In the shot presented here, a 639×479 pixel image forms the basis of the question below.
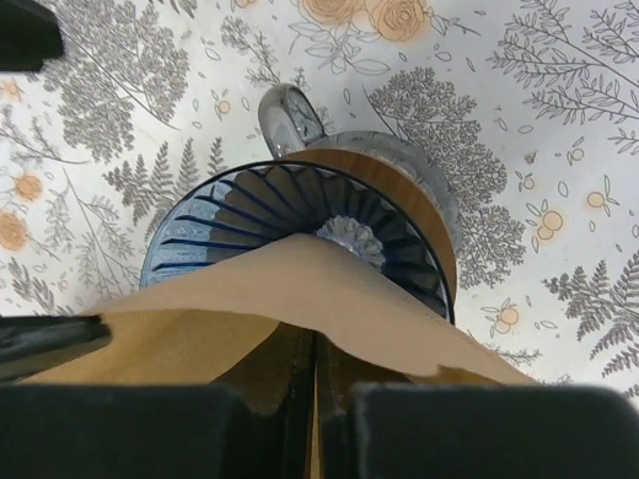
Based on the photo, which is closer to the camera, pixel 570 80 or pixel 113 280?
pixel 570 80

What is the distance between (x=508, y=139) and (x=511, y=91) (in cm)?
2.5

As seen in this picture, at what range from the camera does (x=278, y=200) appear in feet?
0.49

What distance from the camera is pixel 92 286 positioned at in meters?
0.34

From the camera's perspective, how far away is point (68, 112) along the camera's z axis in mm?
322

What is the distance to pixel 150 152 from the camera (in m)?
0.31

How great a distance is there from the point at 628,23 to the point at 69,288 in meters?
0.38

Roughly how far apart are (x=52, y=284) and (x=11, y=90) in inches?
5.47

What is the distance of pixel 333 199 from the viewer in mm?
148

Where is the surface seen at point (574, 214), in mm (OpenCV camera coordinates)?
(140, -14, 263)

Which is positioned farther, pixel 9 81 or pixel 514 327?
pixel 9 81

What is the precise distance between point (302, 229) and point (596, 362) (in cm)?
21.3

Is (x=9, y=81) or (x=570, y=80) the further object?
(x=9, y=81)

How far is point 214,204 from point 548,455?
125 millimetres

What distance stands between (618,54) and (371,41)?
128 millimetres

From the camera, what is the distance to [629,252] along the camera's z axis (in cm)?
26.0

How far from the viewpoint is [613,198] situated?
0.26 meters

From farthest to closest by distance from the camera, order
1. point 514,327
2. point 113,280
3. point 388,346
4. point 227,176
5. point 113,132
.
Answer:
point 113,280, point 113,132, point 514,327, point 227,176, point 388,346

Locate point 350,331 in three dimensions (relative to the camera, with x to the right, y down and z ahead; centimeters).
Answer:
(0.7, 1.9, 10.1)

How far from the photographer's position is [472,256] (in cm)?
27.9

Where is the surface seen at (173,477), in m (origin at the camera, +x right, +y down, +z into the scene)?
(-0.009, 0.015, 0.030)

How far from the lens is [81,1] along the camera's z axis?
0.30 metres

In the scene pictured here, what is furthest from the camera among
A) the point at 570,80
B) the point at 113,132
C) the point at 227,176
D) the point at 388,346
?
the point at 113,132
